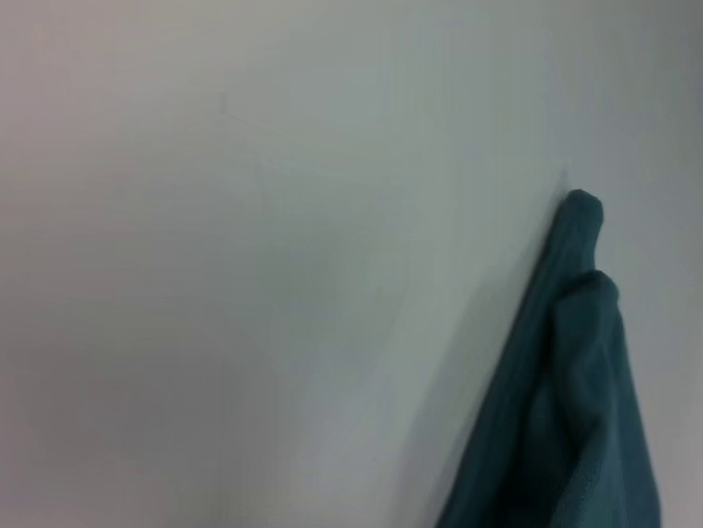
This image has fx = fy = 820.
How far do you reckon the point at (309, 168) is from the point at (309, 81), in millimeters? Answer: 18 mm
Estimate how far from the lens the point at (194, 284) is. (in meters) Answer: 0.142 m
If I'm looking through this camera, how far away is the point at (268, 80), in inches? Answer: 6.4 in
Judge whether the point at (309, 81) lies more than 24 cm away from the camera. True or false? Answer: False
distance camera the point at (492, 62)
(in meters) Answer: 0.276 m
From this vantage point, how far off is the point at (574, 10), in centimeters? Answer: 37.2 cm
